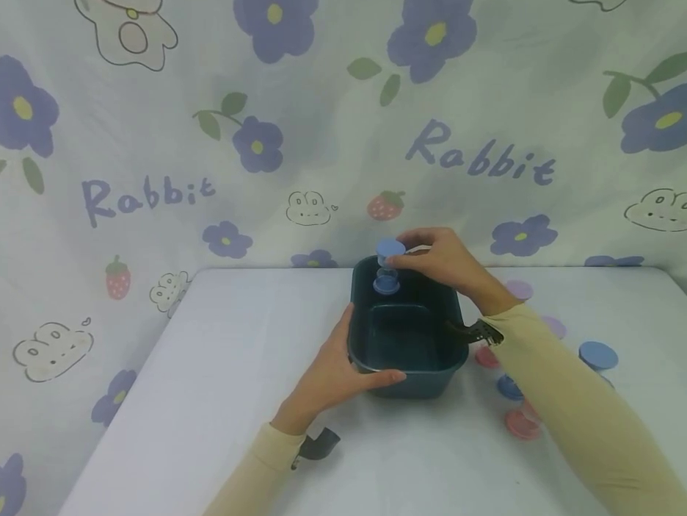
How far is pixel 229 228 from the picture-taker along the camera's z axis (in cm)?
75.6

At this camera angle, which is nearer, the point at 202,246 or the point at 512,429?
the point at 512,429

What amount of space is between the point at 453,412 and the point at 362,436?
0.477 feet

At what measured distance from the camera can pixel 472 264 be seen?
432mm

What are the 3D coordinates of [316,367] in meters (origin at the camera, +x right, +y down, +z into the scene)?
(-0.037, 0.165, 0.464)

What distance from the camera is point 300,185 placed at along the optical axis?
650 mm

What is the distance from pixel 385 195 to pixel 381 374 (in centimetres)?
37.2

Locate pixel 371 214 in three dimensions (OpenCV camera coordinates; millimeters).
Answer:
(55, -97, 690)

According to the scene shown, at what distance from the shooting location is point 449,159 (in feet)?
1.908

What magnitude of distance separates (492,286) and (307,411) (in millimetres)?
283

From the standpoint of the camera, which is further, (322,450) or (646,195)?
(646,195)

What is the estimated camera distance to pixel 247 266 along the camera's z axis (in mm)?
842

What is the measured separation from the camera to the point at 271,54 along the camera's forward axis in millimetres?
473

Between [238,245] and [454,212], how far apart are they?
0.476 meters

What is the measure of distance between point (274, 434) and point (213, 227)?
510 millimetres

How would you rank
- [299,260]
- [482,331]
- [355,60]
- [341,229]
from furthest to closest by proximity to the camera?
[299,260]
[341,229]
[355,60]
[482,331]

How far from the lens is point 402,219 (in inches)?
27.45

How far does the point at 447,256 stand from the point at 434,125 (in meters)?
0.256

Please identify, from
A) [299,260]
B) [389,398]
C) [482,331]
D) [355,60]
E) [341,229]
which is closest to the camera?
[482,331]

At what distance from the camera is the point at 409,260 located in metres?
0.463

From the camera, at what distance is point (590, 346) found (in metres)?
0.489

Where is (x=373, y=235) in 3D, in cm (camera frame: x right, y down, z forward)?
(6.3, -5.3, 73.8)

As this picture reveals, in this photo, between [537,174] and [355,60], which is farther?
[537,174]
